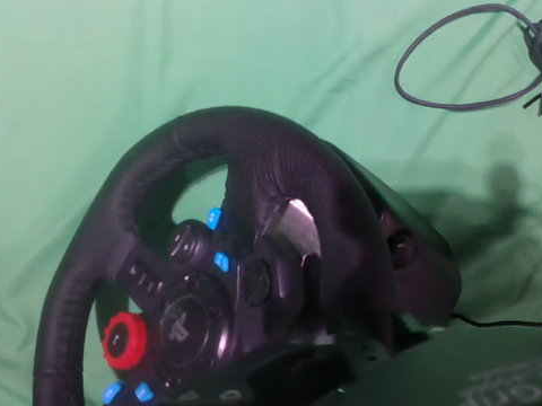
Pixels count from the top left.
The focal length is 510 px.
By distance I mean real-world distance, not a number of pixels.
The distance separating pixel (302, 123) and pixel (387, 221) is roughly 14cm.
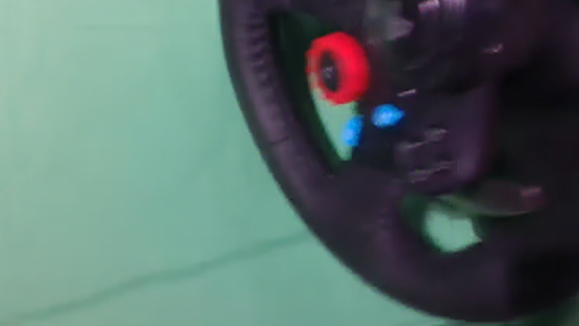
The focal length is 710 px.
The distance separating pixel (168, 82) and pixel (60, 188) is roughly 11cm.
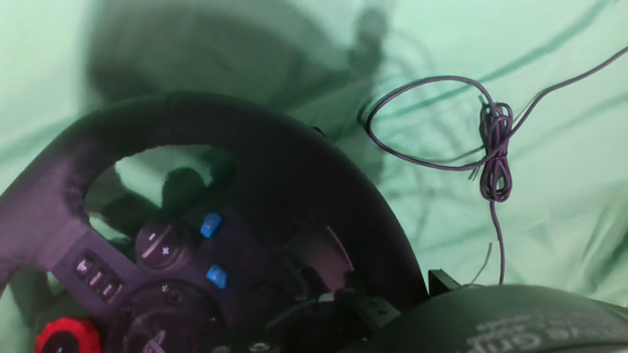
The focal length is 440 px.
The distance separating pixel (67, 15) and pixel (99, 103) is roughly 6cm.
